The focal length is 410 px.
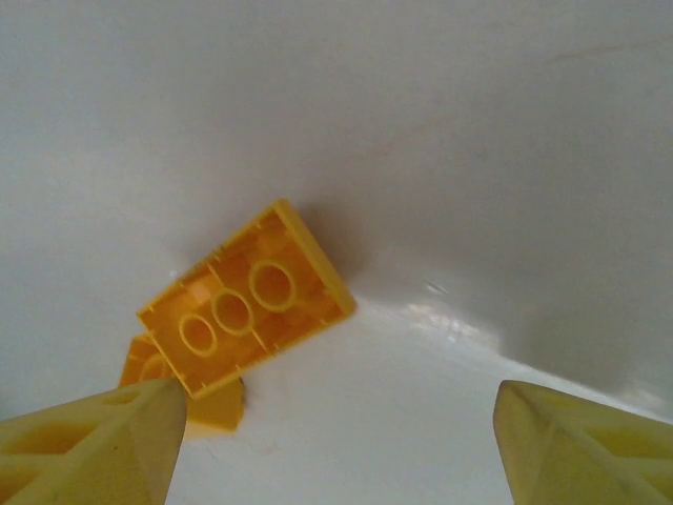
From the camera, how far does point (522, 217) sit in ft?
0.311

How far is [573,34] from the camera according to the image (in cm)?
8.1

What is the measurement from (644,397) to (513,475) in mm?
39

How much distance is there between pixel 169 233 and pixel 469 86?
103mm

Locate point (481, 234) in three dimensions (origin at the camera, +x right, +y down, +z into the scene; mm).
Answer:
(35, -4, 100)

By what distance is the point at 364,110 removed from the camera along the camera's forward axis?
0.102 metres

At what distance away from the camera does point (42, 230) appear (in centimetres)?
16.7

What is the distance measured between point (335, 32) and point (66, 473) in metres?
0.101

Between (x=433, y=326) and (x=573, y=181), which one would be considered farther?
(x=433, y=326)

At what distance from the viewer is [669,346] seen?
0.091 meters

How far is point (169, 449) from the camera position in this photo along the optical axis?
0.288 ft

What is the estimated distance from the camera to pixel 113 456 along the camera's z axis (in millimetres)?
66

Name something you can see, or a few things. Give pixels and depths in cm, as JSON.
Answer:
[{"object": "tabletop", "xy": [473, 158], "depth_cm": 9.5}, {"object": "larger yellow brick", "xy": [247, 300], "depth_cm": 10.5}, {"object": "smaller yellow brick", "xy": [216, 410], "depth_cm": 13.4}]

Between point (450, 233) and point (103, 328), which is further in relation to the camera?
point (103, 328)

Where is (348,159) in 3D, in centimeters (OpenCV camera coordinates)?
(0.4, -2.4, 10.7)

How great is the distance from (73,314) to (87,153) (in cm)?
7.4

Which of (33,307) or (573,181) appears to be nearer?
(573,181)

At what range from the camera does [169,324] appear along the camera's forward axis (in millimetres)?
123
